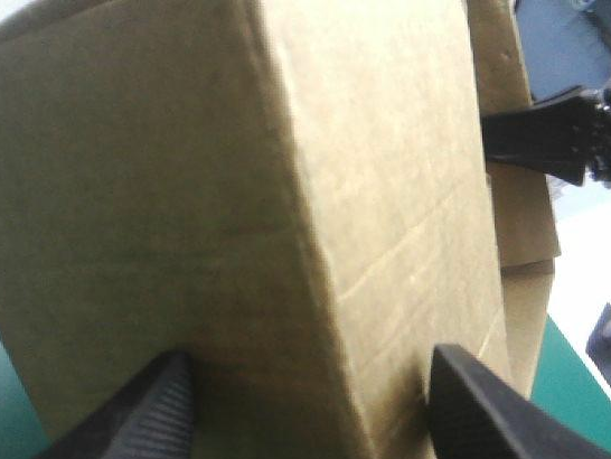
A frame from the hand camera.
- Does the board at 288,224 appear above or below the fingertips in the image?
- The board at 288,224 appears above the fingertips in the image.
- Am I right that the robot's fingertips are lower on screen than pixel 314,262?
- Yes.
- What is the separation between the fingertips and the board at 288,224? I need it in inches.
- It's 1.8 in.
